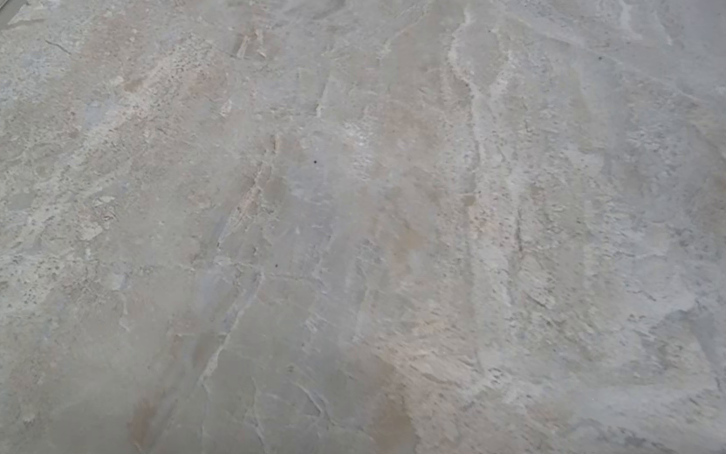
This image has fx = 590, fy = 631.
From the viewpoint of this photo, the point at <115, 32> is 273 mm away.
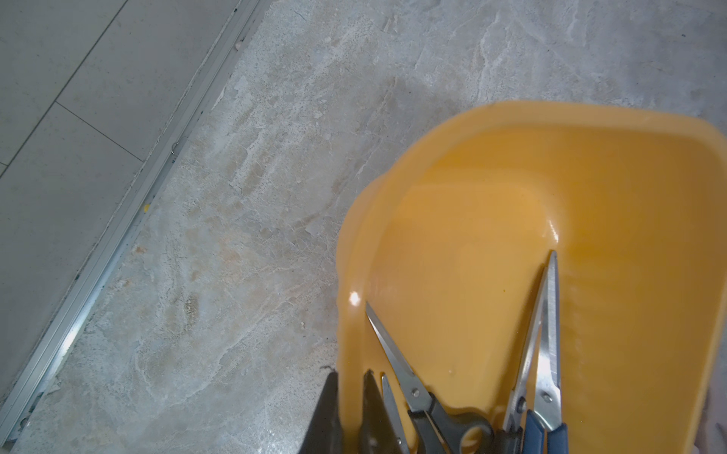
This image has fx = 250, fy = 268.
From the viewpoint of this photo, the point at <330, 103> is 253 mm away.
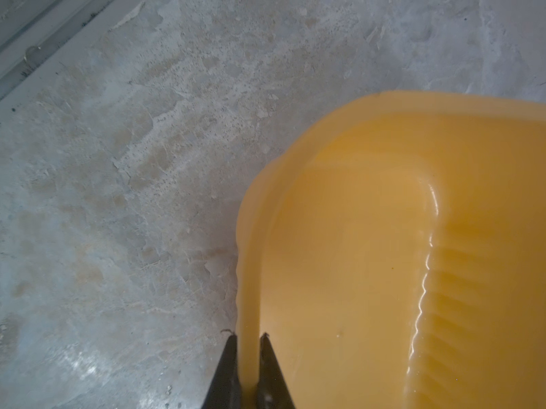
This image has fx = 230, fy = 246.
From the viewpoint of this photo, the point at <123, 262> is 131 mm away.
